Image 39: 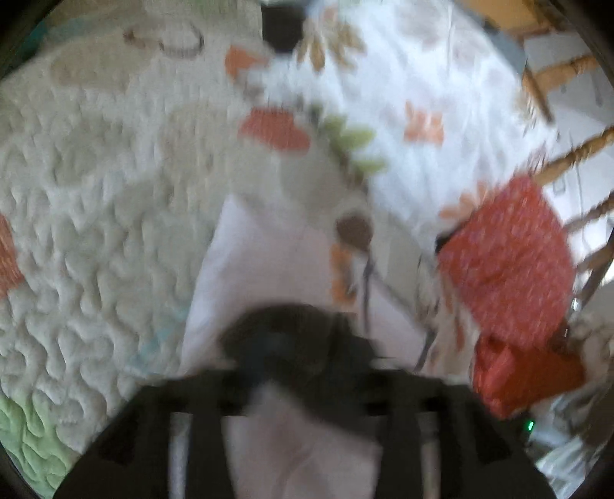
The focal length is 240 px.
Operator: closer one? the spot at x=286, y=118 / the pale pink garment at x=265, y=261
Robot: The pale pink garment at x=265, y=261
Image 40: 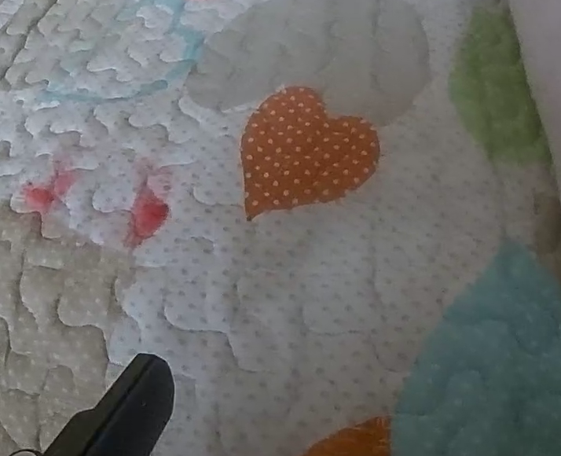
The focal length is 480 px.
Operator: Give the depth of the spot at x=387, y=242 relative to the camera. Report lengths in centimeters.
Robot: 15.4 cm
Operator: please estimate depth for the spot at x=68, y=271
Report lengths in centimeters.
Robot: 16.7 cm
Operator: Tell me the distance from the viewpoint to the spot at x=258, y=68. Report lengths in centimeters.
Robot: 21.2 cm
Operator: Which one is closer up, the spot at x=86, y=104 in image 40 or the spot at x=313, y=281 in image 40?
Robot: The spot at x=313, y=281 in image 40
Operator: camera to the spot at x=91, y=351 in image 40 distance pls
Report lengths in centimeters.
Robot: 15.0 cm
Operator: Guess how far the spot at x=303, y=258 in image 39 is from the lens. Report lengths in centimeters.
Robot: 21.2 cm
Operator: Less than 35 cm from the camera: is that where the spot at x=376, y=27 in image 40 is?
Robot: Yes
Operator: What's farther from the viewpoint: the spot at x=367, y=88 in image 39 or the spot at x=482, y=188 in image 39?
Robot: The spot at x=482, y=188 in image 39
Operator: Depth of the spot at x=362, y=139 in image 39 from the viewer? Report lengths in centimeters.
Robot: 27.4 cm
